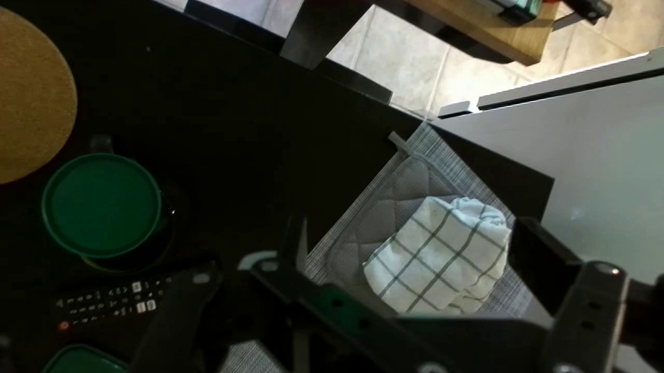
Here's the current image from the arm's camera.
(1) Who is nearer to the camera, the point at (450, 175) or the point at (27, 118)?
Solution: The point at (27, 118)
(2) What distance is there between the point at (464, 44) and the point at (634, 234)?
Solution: Roughly 37.6 centimeters
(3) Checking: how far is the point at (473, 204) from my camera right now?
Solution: Roughly 49.4 centimeters
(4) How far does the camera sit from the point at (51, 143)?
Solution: Roughly 39.6 centimeters
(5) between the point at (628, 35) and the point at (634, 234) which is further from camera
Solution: The point at (628, 35)
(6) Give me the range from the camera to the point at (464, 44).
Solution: Roughly 58.6 centimeters
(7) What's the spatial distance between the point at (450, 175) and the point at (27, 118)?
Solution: Roughly 49.6 centimeters
